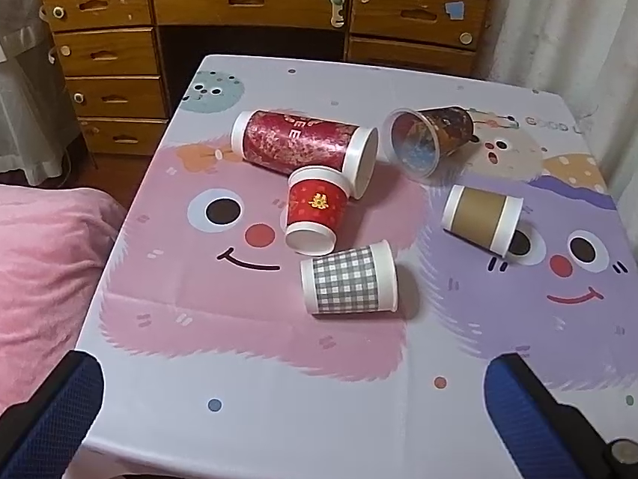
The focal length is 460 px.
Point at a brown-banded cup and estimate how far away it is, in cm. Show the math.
Position in the image: (482, 216)
Edges: (473, 246), (487, 191)
Span in pixels = sqrt((487 - 473)^2 + (246 - 191)^2) = 57 px
Actual span: about 6.9 cm
Depth = focal length * actual span / span in pixels = 460 * 6.9 / 57 = 55.7 cm
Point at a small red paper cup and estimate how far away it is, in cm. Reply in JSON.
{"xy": [317, 211], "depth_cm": 52.1}
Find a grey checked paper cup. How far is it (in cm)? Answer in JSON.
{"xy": [350, 279], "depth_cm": 44.6}
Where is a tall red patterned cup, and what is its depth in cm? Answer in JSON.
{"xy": [305, 141], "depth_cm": 56.4}
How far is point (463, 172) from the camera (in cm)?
66.5
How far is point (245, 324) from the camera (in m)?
0.48
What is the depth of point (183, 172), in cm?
62.1
